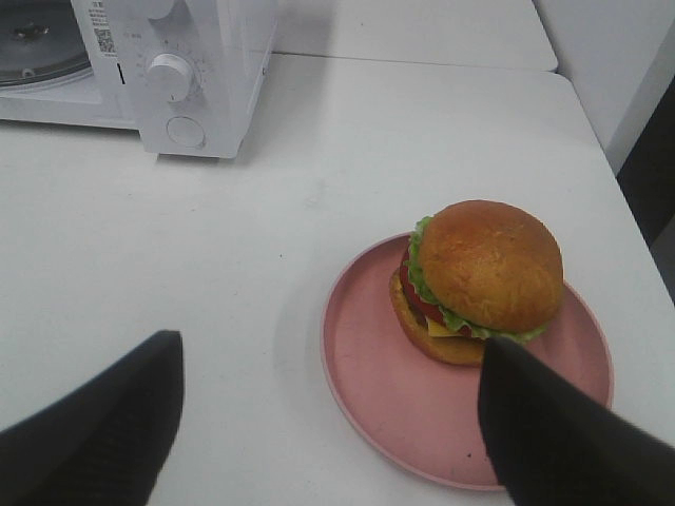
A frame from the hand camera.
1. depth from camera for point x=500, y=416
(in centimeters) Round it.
11 cm
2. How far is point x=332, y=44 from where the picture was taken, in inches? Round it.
28 in
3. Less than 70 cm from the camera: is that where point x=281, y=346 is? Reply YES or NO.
YES
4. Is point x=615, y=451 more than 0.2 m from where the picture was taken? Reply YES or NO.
NO
